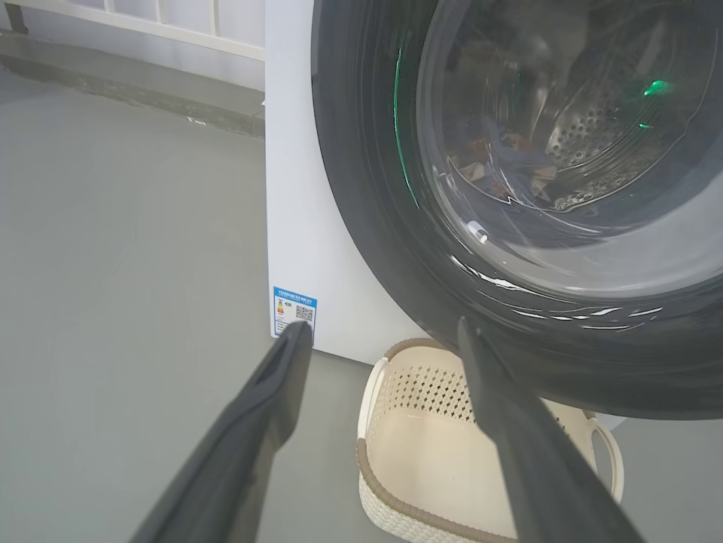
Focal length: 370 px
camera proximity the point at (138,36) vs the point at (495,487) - The point at (495,487).
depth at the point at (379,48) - 31 centimetres.
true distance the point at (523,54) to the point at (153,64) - 125 centimetres.
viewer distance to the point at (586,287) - 41 centimetres.
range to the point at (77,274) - 66 centimetres.
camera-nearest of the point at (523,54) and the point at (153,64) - The point at (523,54).
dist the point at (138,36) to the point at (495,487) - 145 centimetres.
